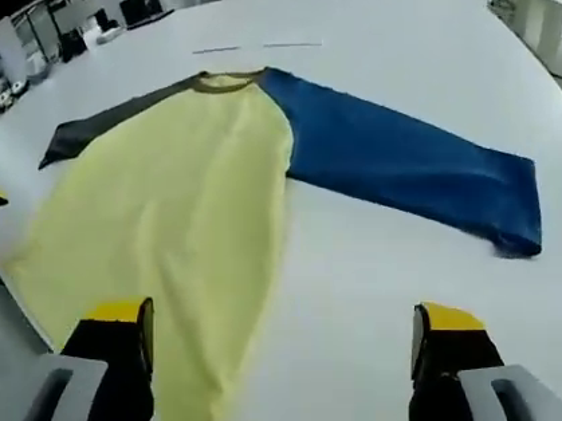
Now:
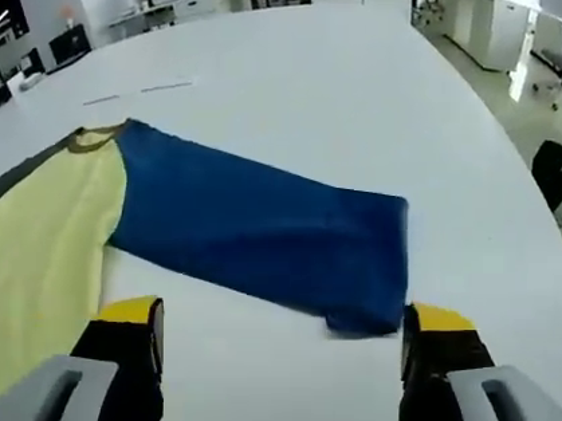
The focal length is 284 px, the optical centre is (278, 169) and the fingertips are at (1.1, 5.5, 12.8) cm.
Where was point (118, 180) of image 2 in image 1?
[278, 118]
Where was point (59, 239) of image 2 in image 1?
[210, 170]
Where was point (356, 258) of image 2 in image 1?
[507, 199]
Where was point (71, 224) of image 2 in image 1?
[226, 156]
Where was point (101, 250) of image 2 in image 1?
[283, 177]
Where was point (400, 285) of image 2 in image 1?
[538, 224]
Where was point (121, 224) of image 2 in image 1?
[295, 157]
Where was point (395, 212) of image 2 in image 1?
[528, 170]
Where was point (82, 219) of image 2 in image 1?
[242, 150]
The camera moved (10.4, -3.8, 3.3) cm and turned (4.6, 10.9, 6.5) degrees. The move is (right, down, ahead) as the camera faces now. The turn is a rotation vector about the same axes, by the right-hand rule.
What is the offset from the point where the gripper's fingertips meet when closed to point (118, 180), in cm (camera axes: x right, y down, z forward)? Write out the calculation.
In image 1: (278, 118)
Lens distortion: too large to triangulate
Estimated depth: about 26.6 cm
Right of the camera: about -16.9 cm
Down from the camera: about 1.1 cm
From the fingertips = (right, down, depth) - fingertips = (-16.9, 1.1, 26.6) - (1.1, 5.5, 12.8) = (-18.0, -4.4, 13.8) cm
If I closed now, would that point be between the fingertips? no
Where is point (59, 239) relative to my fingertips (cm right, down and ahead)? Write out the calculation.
In image 1: (210, 170)
Lens distortion: too large to triangulate
Estimated depth: about 21.3 cm
Right of the camera: about -21.6 cm
Down from the camera: about 6.9 cm
From the fingertips = (right, down, depth) - fingertips = (-21.6, 6.9, 21.3) - (1.1, 5.5, 12.8) = (-22.7, 1.4, 8.5) cm
If I closed now, would that point be between the fingertips? no
